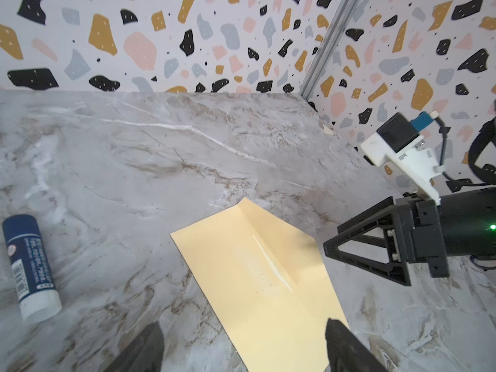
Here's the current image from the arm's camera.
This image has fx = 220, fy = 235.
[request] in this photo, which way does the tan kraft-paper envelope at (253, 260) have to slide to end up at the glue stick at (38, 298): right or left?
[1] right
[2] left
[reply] [2]
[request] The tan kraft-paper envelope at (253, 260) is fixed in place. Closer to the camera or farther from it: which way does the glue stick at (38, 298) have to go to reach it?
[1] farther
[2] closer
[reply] [1]
